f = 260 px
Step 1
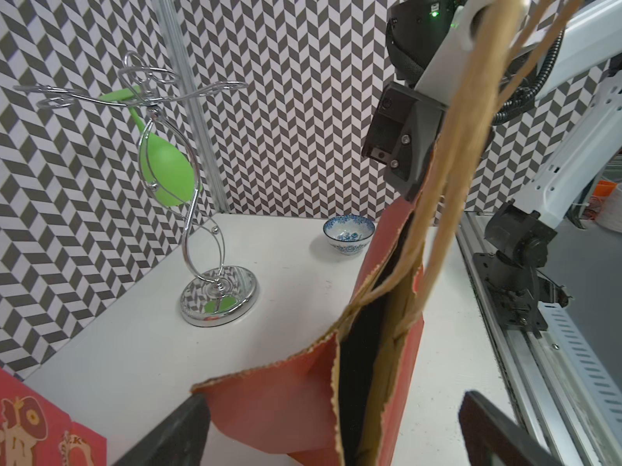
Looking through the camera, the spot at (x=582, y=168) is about 35.9 cm away.
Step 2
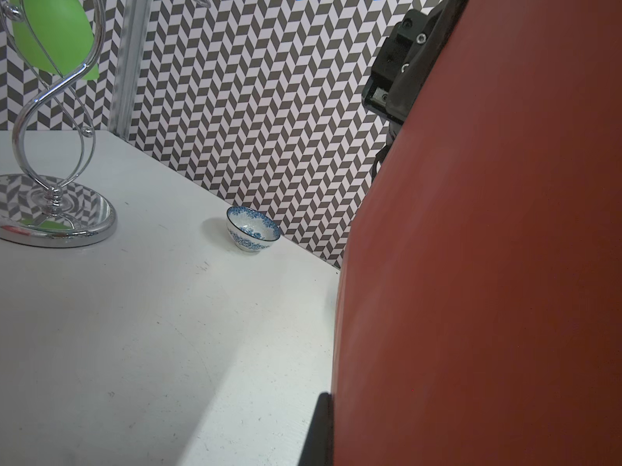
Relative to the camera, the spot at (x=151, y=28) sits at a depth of 67.5 cm.
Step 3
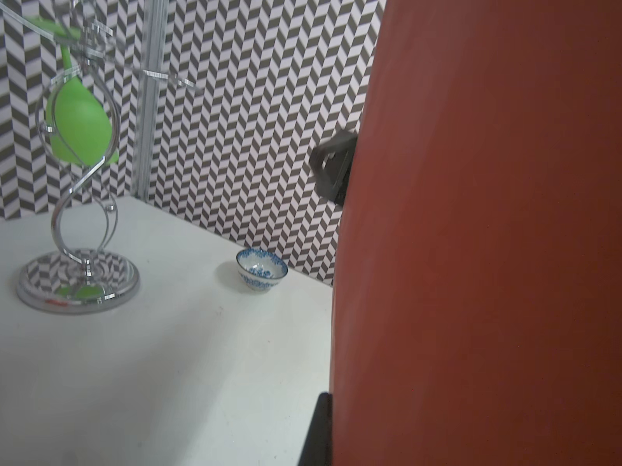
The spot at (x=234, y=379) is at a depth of 38.6 cm.
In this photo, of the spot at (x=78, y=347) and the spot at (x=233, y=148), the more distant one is the spot at (x=233, y=148).
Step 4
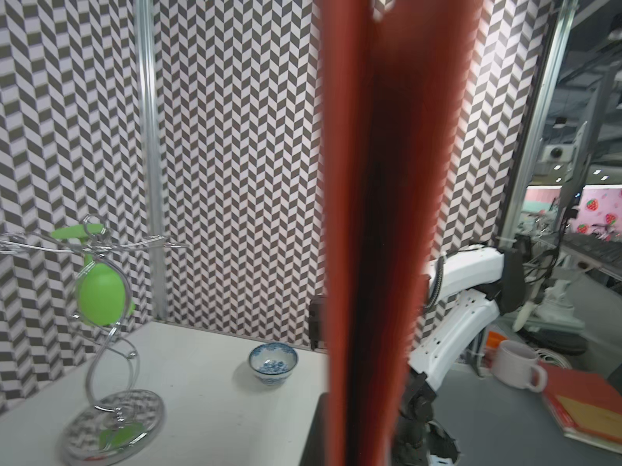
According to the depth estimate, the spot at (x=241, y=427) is 49.3 cm from the camera.
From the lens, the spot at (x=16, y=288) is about 52.1 cm away.
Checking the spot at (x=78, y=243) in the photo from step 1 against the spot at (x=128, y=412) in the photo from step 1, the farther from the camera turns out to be the spot at (x=78, y=243) in the photo from step 1.
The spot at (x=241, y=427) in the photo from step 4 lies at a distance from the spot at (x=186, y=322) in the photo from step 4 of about 49.9 cm.
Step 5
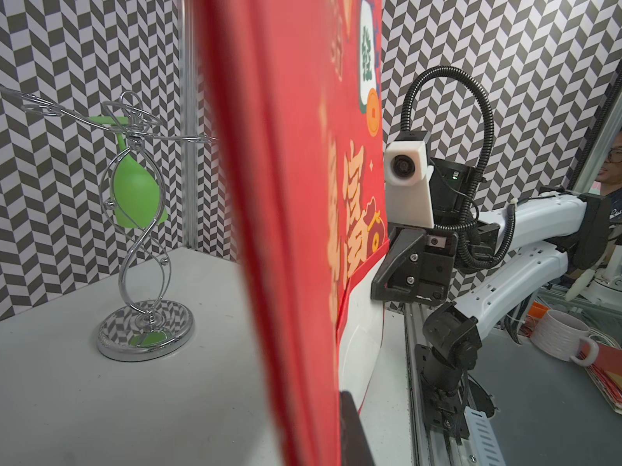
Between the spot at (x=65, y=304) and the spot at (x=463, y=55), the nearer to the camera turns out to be the spot at (x=65, y=304).
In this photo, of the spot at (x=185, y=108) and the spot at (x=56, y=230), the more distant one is the spot at (x=185, y=108).
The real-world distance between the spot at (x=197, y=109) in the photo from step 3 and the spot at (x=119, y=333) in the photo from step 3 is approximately 57.0 cm.
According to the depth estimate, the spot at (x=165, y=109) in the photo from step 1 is 65.9 cm from the camera.
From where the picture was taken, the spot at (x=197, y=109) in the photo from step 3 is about 74.1 cm away.
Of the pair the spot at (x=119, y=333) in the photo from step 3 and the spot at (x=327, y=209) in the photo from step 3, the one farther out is the spot at (x=327, y=209) in the photo from step 3.
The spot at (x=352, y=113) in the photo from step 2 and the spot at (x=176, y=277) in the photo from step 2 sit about 53.3 cm from each other.
